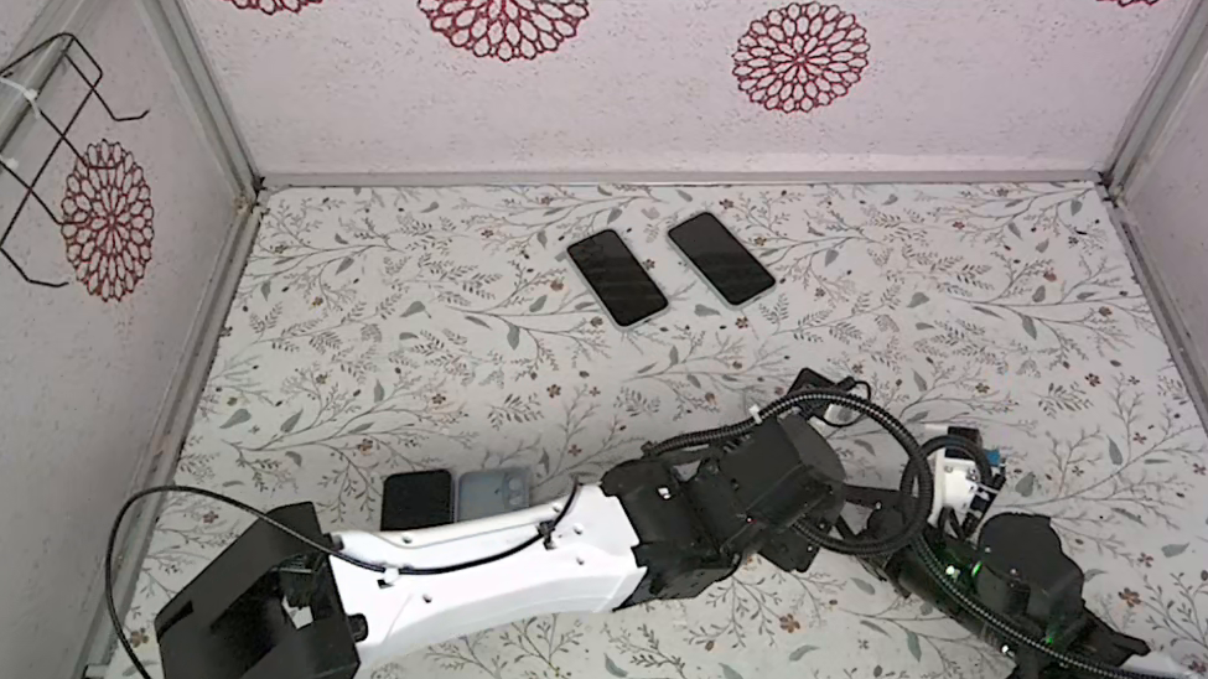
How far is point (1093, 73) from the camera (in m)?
1.164
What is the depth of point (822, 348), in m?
1.075
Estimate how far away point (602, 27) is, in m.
1.108
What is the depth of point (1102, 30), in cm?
111.8
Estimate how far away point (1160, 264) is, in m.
1.213
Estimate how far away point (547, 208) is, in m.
1.206
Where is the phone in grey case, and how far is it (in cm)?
(626, 289), 111.9 cm
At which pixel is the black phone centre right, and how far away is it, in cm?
(720, 255), 114.6 cm
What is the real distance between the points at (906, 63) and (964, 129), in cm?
14.2
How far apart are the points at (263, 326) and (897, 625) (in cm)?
76.8
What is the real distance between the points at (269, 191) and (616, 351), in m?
0.549
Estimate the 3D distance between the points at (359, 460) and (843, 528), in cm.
50.9
